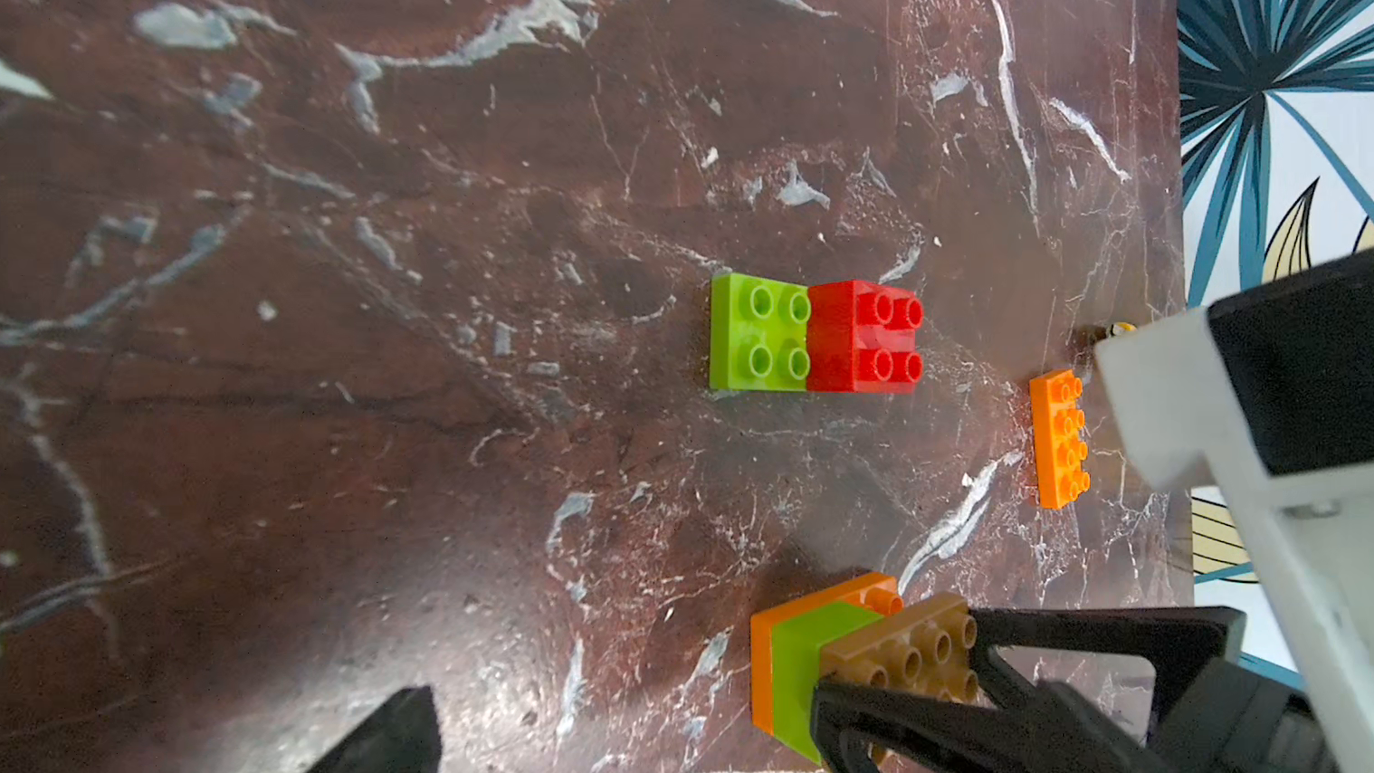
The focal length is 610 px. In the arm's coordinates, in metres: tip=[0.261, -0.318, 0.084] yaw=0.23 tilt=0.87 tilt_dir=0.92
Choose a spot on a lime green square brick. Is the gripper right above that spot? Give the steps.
Lime green square brick: at (756, 332)
Spot straight below the gripper: (536, 599)
Gap right in the image ≈ 0.063 m
Gap up in the image ≈ 0.062 m
Image right, in the arm's axes = (cos(yaw), sin(yaw)) = (cos(0.23), sin(0.23)) = (0.974, 0.228)
Image up, in the arm's axes = (-sin(yaw), cos(yaw)) = (-0.228, 0.974)
Move = gap right × image right + gap up × image up = 0.063 × (0.974, 0.228) + 0.062 × (-0.228, 0.974) = (0.047, 0.075) m
Target = tip + move = (0.261, -0.318) + (0.047, 0.075) = (0.308, -0.243) m
Distance to move = √(0.047² + 0.075²) = 0.089 m
Lined up (within 0.02 m)? 0.089 ≥ 0.02, so no
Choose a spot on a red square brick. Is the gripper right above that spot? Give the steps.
Red square brick: at (865, 338)
Spot straight below the gripper: (536, 599)
Gap right in the image ≈ 0.090 m
Gap up in the image ≈ 0.061 m
Image right, in the arm's axes = (cos(yaw), sin(yaw)) = (cos(0.23), sin(0.23)) = (0.974, 0.228)
Image up, in the arm's axes = (-sin(yaw), cos(yaw)) = (-0.228, 0.974)
Move = gap right × image right + gap up × image up = 0.090 × (0.974, 0.228) + 0.061 × (-0.228, 0.974) = (0.074, 0.080) m
Target = tip + move = (0.261, -0.318) + (0.074, 0.080) = (0.335, -0.238) m
Distance to move = √(0.074² + 0.080²) = 0.109 m
Lined up (within 0.02 m)? 0.109 ≥ 0.02, so no
